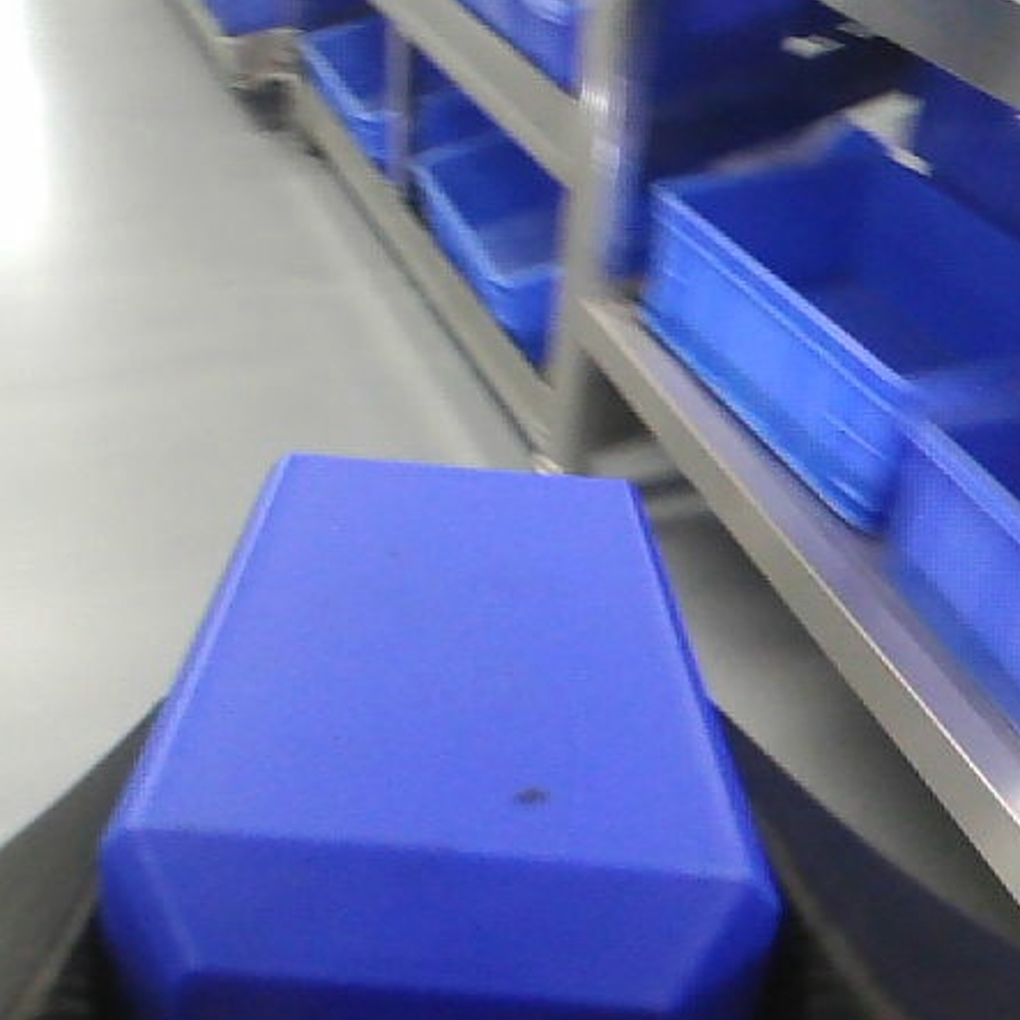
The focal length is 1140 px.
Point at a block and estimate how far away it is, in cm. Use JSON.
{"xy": [431, 843], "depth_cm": 8.4}
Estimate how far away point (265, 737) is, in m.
0.09
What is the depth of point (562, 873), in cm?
8.2
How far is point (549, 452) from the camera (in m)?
1.56
